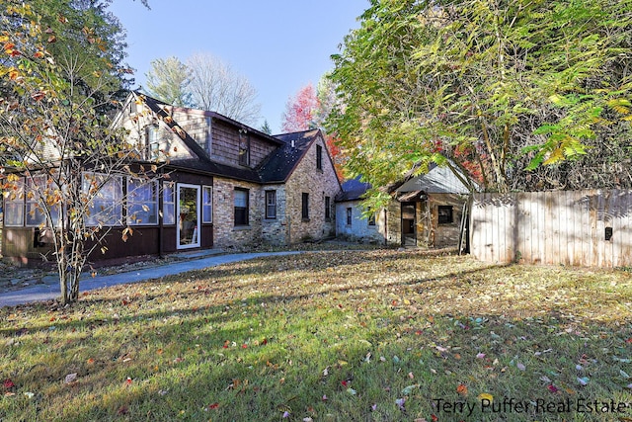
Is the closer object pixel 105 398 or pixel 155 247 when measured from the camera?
pixel 105 398

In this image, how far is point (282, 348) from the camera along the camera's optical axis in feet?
10.3

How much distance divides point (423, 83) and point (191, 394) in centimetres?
857

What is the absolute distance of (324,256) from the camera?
1020 centimetres

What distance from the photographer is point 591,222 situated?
690 centimetres

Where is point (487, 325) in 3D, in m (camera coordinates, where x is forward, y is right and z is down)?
(3.72, 2.10, 1.40)

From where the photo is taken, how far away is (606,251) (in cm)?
677

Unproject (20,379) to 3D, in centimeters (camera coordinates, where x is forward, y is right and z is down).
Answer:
(261, -254, 144)

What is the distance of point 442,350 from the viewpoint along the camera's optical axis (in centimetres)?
305

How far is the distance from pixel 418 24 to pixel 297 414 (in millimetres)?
7691

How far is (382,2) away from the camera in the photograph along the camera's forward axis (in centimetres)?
679

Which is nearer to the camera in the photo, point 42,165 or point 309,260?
point 42,165

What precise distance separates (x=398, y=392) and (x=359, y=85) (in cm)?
754

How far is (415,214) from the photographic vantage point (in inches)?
586

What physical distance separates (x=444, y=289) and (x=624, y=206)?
468 centimetres

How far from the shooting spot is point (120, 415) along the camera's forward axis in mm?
2123

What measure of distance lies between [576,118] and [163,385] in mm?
6007

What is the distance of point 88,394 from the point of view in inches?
92.9

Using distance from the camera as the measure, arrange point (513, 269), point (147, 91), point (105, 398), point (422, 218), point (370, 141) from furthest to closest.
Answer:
point (147, 91) > point (422, 218) > point (370, 141) > point (513, 269) > point (105, 398)

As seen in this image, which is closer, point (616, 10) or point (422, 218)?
point (616, 10)

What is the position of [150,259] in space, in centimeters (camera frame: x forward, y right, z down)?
(927, -505, 148)

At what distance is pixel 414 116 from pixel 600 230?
5.02m

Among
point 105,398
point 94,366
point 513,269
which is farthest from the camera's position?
point 513,269
